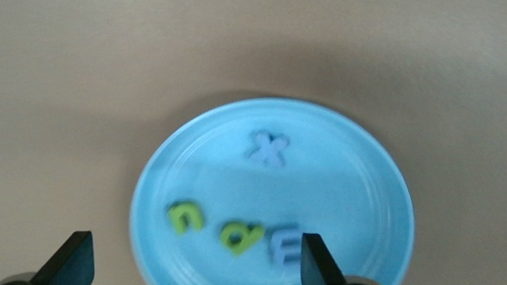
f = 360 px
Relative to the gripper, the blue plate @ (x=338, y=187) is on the right.
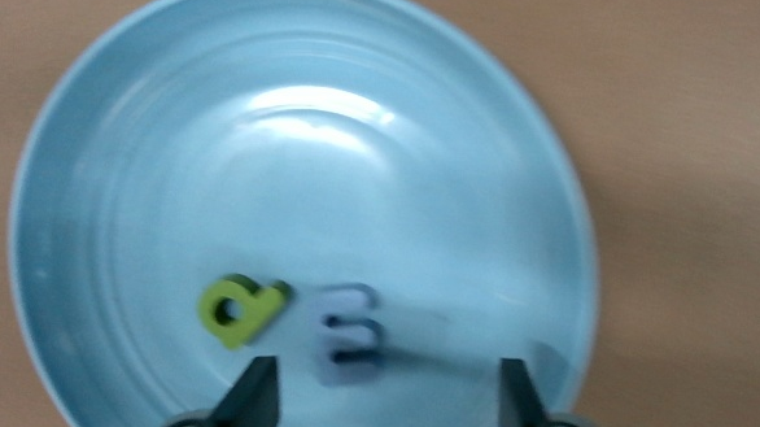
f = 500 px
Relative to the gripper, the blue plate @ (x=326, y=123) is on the left.
